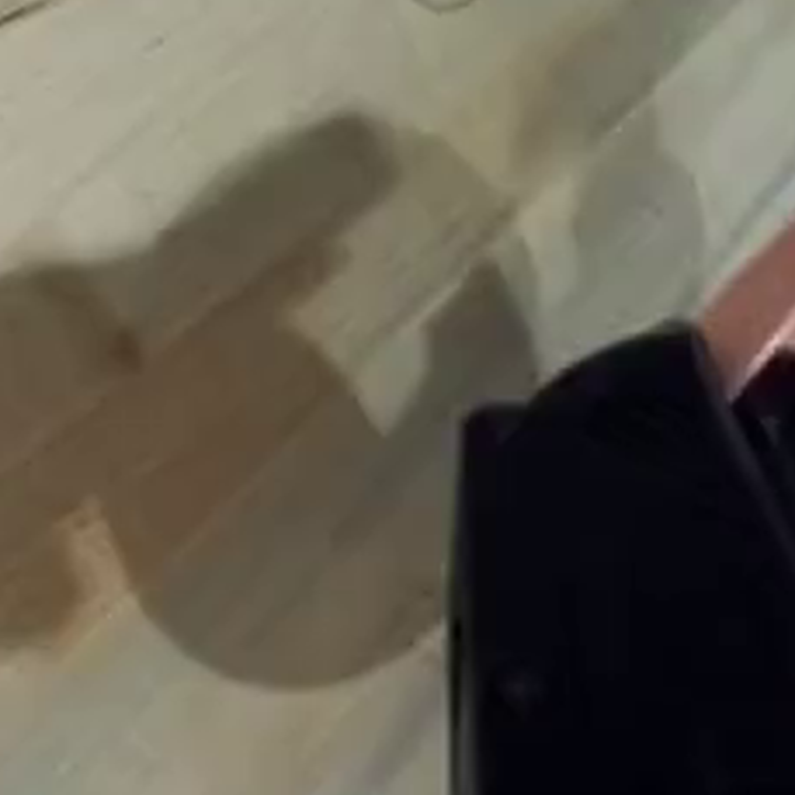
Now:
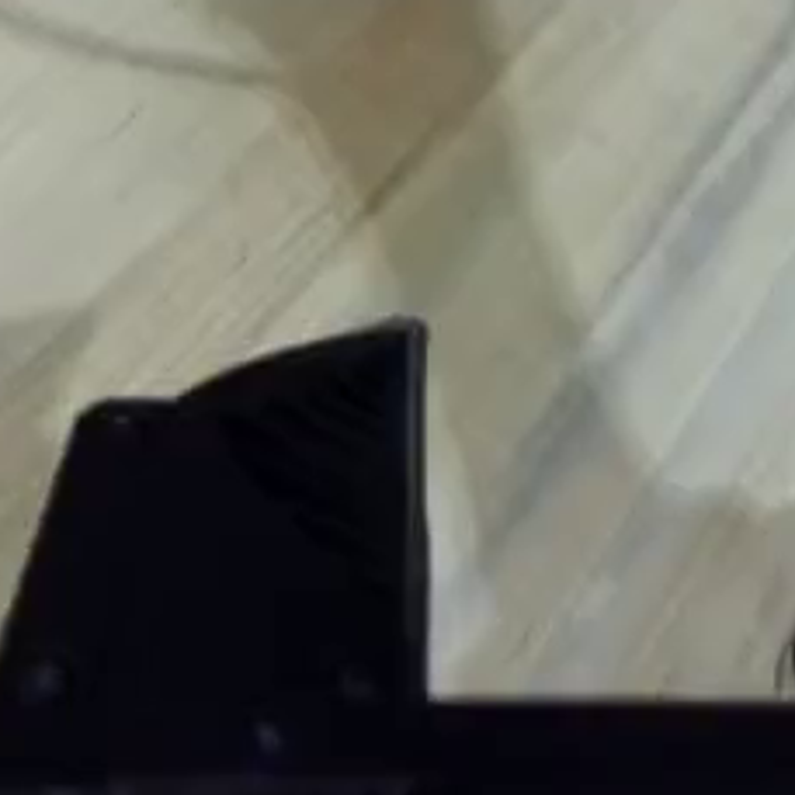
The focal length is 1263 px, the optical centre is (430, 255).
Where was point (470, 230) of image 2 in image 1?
[558, 272]
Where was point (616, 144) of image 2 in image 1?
[672, 219]
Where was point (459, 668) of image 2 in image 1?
hidden
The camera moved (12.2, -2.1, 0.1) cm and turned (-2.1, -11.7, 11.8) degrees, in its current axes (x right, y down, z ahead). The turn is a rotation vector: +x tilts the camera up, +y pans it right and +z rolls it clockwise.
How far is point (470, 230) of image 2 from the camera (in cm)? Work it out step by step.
Match in image 1: (558, 272)
Lens distortion: small
With the camera's turn undone = (558, 272) rotated by (2.1, 11.7, -11.8) degrees = (822, 171)
Shift in x = 822 - 470 = 352 px
Pixels from centre = 822 - 430 = 392 px
Depth = (focal length × move right - pixels from centre × move ahead) / shift = (1263 × 12.2 - 392 × 0.1) / 352 = (15408.6 - 39.2) / 352 = 15369.4 / 352 = 43.7 cm
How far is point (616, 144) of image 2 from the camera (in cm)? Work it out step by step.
Match in image 1: (672, 219)
Lens distortion: small
With the camera's turn undone = (672, 219) rotated by (2.1, 11.7, -11.8) degrees = (935, 89)
Shift in x = 935 - 616 = 319 px
Pixels from centre = 935 - 430 = 505 px
Depth = (focal length × move right - pixels from centre × move ahead) / shift = (1263 × 12.2 - 505 × 0.1) / 319 = (15408.6 - 50.5) / 319 = 15358.1 / 319 = 48.1 cm
